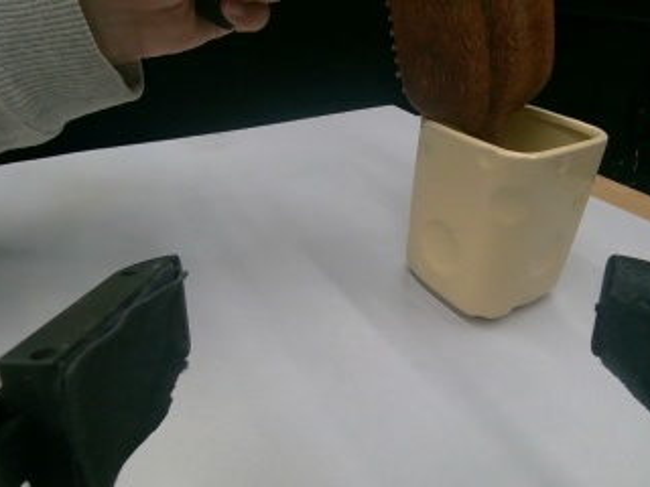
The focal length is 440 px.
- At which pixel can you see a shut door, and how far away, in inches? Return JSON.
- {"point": null, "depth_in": null}
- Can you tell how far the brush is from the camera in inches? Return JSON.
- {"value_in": 8.5}
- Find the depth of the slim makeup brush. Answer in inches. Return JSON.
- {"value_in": null}
